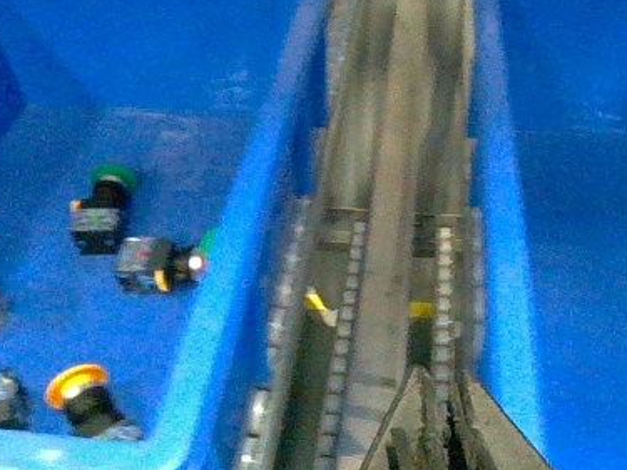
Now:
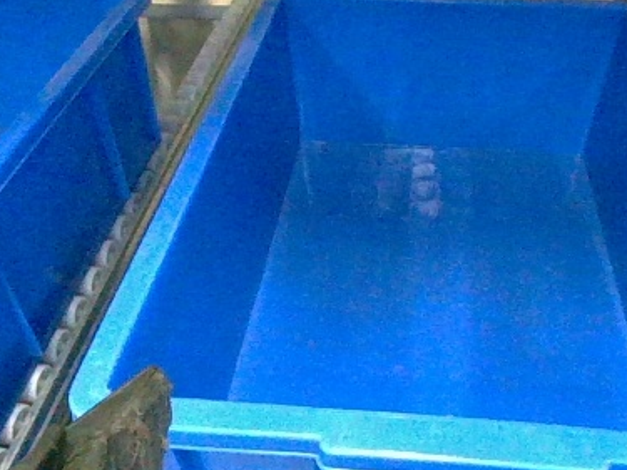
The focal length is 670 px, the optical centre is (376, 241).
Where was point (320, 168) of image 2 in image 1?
hidden
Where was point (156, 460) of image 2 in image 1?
on the gripper
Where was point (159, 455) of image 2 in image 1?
on the gripper
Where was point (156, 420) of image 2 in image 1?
on the gripper
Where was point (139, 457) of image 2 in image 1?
on the gripper
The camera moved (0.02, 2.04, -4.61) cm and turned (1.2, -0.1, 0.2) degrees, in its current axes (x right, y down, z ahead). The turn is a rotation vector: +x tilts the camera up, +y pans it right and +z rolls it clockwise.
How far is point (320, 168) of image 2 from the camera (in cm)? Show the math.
Match in image 1: hidden, so can't triangulate
Depth ~ 72.7 cm
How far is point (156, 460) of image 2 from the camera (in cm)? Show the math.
Match in image 1: it moves with the camera, so can't triangulate
Depth ~ 9.6 cm
